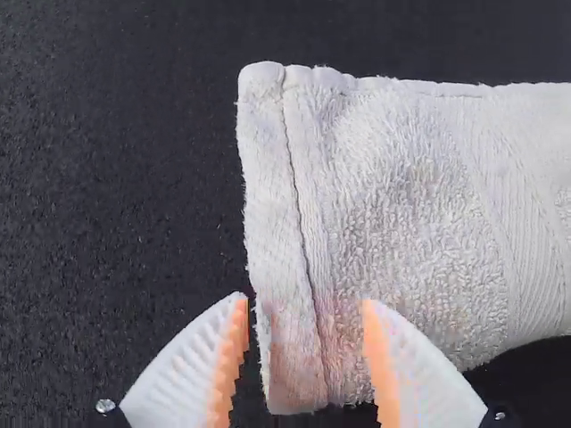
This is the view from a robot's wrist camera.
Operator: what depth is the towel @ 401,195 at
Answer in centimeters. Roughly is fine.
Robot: Close to 13 centimeters.
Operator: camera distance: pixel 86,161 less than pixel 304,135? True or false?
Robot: false
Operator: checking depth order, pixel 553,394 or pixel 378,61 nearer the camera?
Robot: Pixel 553,394.
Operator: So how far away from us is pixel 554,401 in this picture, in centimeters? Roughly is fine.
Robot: Pixel 554,401 sits about 15 centimeters away.
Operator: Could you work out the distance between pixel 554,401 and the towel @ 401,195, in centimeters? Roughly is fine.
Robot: The distance is about 10 centimeters.
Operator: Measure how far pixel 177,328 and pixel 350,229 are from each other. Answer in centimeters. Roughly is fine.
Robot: About 6 centimeters, straight-line.
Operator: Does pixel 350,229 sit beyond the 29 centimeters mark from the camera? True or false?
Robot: false
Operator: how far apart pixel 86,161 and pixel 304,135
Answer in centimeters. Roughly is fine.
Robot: About 8 centimeters, straight-line.
